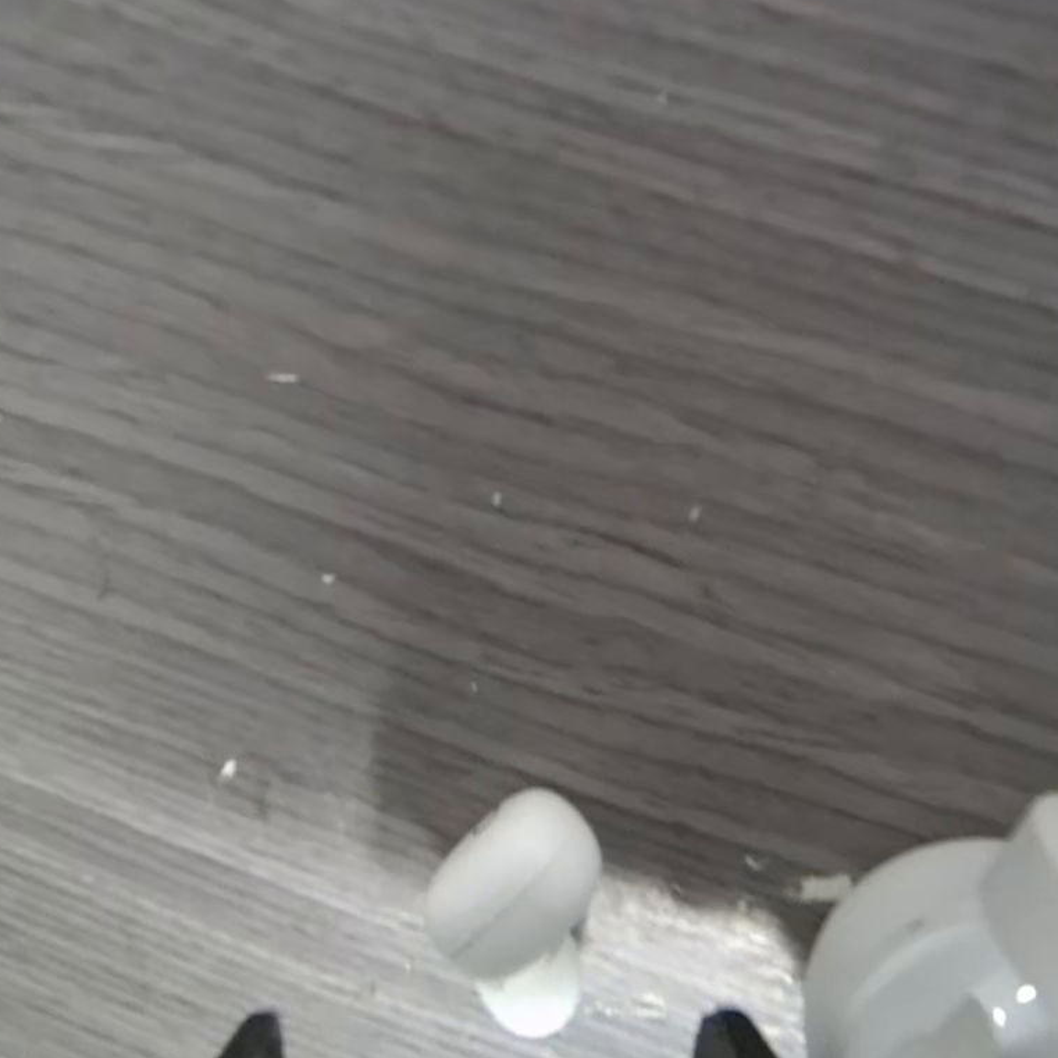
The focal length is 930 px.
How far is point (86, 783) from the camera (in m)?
0.121
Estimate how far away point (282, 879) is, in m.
0.120
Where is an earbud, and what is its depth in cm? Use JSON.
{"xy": [516, 879], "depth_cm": 10.0}
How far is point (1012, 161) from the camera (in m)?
0.089
